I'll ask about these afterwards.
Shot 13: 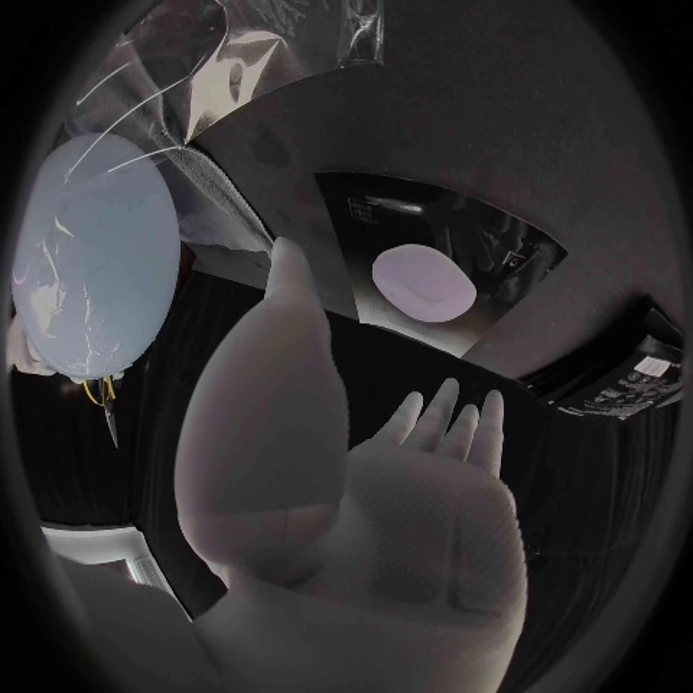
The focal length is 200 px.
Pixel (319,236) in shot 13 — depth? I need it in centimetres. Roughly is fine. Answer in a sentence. The scene depth at pixel (319,236) in shot 13 is 15 centimetres.
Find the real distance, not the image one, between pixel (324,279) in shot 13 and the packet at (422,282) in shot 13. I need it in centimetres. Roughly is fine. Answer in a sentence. Measured point to point, pixel (324,279) in shot 13 and the packet at (422,282) in shot 13 are 11 centimetres apart.
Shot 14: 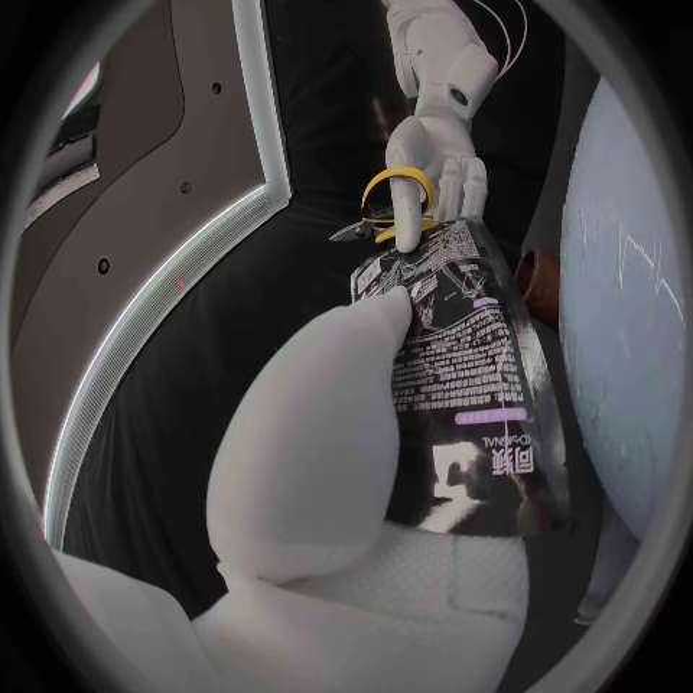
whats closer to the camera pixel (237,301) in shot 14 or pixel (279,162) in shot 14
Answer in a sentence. The nearer to the camera, of pixel (237,301) in shot 14 and pixel (279,162) in shot 14, is pixel (237,301) in shot 14.
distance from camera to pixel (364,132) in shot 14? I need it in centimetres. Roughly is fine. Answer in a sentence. The camera is separated from pixel (364,132) in shot 14 by 84 centimetres.
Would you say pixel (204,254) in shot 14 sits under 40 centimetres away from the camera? No.
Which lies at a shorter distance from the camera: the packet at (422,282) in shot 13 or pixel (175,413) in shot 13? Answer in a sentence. From the camera's viewpoint, the closer of the packet at (422,282) in shot 13 and pixel (175,413) in shot 13 is the packet at (422,282) in shot 13.
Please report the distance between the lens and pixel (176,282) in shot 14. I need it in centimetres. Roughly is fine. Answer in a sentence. Along the camera's viewing axis, pixel (176,282) in shot 14 is 87 centimetres out.
